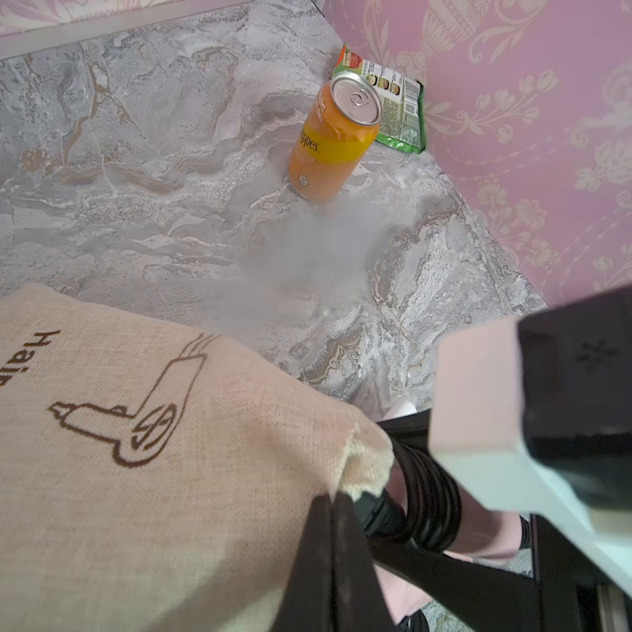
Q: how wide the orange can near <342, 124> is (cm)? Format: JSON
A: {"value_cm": 6.2}
